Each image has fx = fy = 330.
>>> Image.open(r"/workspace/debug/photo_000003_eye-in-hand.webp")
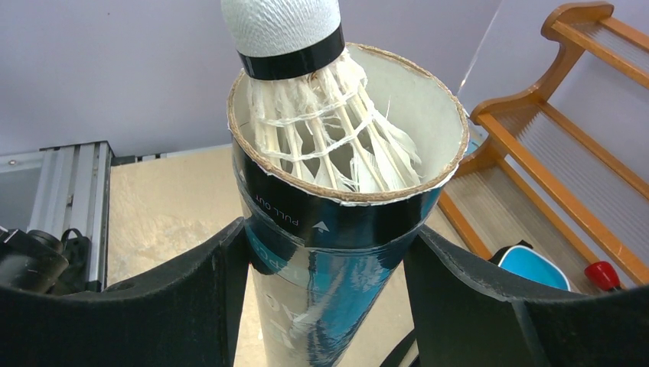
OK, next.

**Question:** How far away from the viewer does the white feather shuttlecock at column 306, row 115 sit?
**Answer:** The camera is 8.1 centimeters from the white feather shuttlecock at column 306, row 115.

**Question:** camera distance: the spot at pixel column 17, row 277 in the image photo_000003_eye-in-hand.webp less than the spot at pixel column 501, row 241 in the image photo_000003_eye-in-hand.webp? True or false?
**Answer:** True

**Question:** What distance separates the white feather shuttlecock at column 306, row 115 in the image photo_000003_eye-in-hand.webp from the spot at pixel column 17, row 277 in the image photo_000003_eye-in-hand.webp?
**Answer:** Looks like 36.3 centimeters.

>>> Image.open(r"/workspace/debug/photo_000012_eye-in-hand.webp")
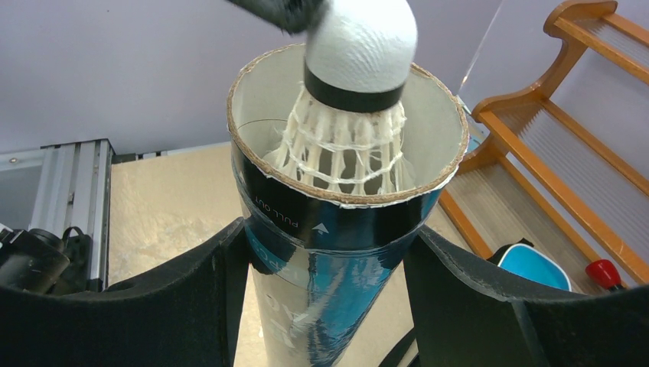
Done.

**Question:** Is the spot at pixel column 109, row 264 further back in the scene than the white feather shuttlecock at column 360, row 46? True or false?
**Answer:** True

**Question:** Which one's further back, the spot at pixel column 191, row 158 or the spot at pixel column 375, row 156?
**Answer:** It would be the spot at pixel column 191, row 158.

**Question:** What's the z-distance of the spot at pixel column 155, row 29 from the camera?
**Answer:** That's 46.2 centimeters.

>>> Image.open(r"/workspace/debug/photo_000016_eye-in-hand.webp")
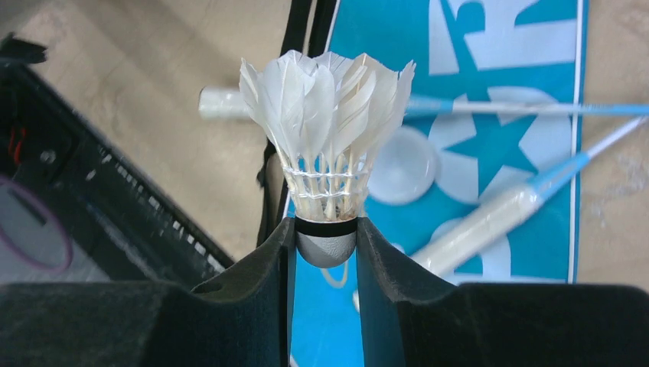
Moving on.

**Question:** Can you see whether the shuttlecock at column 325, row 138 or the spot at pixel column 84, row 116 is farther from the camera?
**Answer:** It would be the spot at pixel column 84, row 116.

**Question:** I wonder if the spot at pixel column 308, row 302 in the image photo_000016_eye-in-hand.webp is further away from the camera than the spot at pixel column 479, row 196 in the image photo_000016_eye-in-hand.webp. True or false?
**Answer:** True

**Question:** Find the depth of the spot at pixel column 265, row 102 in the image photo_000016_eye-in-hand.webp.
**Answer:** Close to 10.9 centimeters.

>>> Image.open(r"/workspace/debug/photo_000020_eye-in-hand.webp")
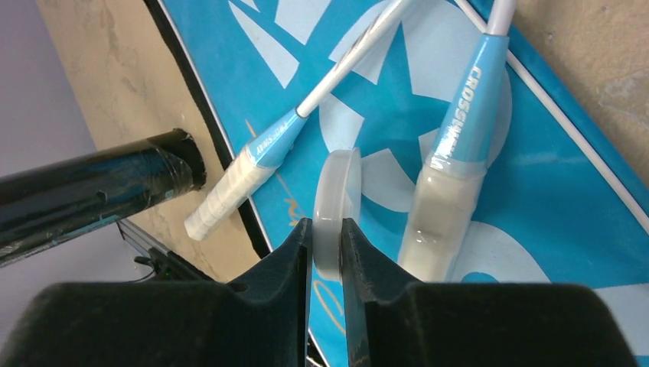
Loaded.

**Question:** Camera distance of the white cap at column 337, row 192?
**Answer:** Depth: 14.1 centimeters.

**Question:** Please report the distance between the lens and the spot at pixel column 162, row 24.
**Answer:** The depth is 27.4 centimeters.

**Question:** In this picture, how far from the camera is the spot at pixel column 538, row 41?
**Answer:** 11.6 centimeters from the camera.

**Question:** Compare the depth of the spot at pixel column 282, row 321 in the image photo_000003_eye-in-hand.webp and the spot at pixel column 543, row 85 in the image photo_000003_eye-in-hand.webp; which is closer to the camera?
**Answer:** That would be the spot at pixel column 282, row 321 in the image photo_000003_eye-in-hand.webp.

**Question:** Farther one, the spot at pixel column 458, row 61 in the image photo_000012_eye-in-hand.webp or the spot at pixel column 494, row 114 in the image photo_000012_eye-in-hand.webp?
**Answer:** The spot at pixel column 458, row 61 in the image photo_000012_eye-in-hand.webp.

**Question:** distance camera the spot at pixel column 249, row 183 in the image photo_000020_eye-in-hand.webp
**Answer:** Depth: 21.9 centimeters.

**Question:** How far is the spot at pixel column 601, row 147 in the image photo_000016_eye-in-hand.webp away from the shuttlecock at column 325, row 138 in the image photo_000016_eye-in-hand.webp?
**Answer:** Looks like 23.0 centimeters.

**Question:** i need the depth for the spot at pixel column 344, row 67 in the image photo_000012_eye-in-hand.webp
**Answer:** Depth: 7.4 centimeters.

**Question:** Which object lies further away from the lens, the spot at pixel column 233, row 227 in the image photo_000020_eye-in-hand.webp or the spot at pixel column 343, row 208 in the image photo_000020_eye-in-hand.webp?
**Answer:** It would be the spot at pixel column 233, row 227 in the image photo_000020_eye-in-hand.webp.

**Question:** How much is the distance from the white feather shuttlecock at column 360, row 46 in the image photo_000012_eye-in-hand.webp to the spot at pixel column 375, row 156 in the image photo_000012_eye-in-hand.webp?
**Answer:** They're about 2.9 centimeters apart.

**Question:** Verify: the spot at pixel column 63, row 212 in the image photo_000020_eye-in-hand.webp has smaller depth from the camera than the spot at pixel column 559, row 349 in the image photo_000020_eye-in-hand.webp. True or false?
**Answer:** False

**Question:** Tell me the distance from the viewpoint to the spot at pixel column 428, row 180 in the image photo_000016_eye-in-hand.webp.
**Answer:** Around 26.5 centimeters.

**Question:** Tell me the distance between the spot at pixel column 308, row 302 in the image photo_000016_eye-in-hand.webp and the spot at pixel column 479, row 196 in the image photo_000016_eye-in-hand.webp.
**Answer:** Estimated: 17.4 centimeters.

